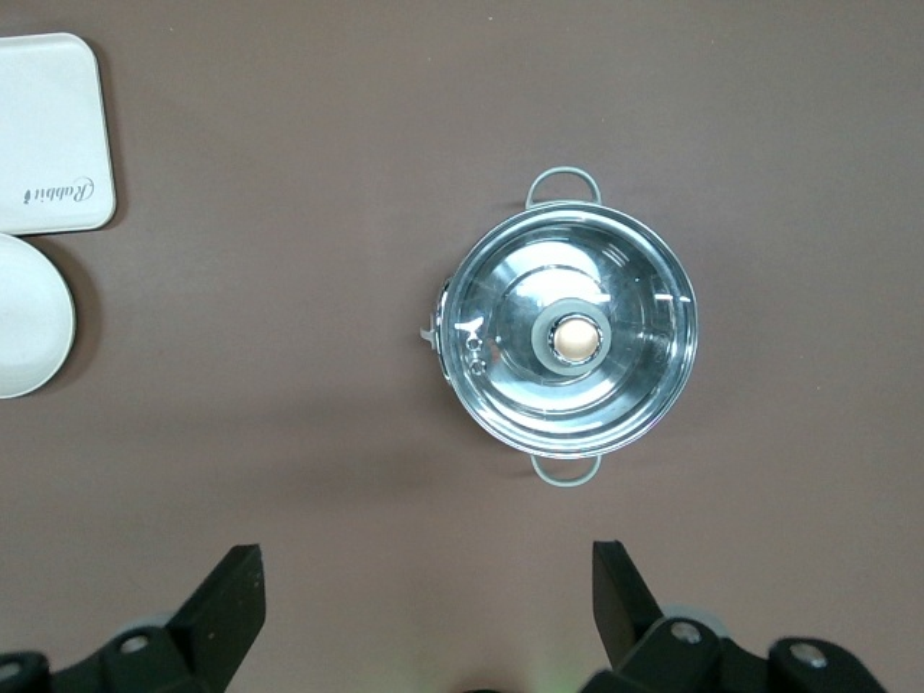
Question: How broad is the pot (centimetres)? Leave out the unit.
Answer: 23.9

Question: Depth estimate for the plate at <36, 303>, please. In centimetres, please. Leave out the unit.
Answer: 67.4

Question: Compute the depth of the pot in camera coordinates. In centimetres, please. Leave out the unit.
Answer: 46.9

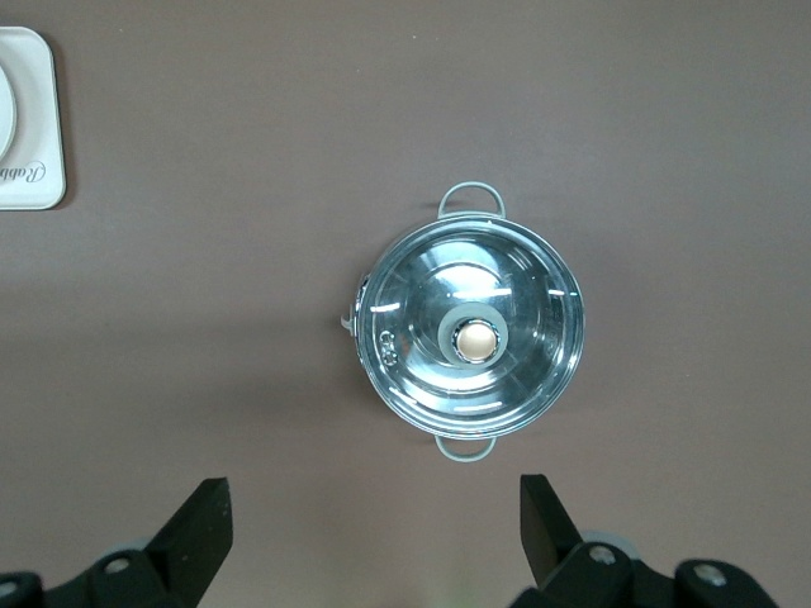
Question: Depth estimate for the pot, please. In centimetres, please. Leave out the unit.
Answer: 47.2

